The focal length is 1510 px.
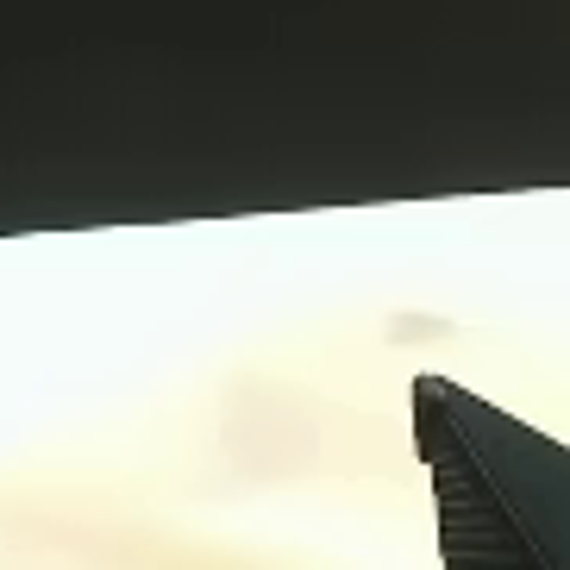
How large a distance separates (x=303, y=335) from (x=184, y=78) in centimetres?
6.6

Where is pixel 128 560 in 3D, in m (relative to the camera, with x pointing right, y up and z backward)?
(-0.035, -0.061, -0.337)

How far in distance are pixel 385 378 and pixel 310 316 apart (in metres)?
0.023

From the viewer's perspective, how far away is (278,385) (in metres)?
0.349

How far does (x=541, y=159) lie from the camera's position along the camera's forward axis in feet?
1.215

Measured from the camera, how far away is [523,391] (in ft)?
1.187

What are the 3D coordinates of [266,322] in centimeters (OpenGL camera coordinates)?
(-0.4, -0.9, -35.0)

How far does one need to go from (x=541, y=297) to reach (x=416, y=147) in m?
0.047

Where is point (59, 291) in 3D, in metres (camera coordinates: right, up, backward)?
(-0.051, -0.002, -0.340)

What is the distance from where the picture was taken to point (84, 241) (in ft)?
1.124

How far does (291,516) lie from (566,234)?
96 mm

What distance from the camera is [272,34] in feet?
1.162

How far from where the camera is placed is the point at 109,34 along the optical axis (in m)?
0.345

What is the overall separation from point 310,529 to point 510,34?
0.128 metres

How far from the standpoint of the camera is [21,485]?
333 millimetres

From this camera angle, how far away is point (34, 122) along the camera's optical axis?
0.342 metres

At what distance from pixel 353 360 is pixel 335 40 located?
0.249 ft

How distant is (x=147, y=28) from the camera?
0.347m
